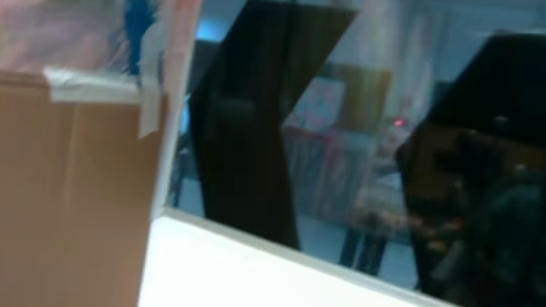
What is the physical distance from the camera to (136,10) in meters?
0.75

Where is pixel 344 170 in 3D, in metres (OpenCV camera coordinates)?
(0.125, 0.031, 0.792)

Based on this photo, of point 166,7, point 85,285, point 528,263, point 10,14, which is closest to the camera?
point 10,14

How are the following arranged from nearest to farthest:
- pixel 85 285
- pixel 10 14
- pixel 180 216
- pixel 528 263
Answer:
pixel 10 14, pixel 528 263, pixel 85 285, pixel 180 216

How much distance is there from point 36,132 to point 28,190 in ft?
0.27

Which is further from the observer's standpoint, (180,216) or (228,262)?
(180,216)

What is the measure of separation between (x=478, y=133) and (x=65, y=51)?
629 mm

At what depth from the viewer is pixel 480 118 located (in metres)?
0.71

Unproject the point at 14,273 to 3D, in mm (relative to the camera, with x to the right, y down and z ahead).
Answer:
(-373, 172, 623)

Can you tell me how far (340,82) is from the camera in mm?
794

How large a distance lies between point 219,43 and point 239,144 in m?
0.20

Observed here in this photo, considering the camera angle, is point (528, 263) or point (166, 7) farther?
point (166, 7)

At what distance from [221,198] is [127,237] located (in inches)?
7.66

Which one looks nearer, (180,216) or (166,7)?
(166,7)

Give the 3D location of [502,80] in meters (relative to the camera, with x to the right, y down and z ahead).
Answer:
(0.347, -0.109, 0.695)

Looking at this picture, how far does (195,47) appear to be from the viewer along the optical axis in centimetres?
90.6

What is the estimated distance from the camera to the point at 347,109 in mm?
789

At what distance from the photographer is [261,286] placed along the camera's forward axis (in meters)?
0.80

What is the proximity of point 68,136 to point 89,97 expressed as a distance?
69mm

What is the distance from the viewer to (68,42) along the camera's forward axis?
639 mm

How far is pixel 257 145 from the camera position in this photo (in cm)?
85.9

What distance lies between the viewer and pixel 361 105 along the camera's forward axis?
78.0cm

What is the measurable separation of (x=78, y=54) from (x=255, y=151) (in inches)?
13.92
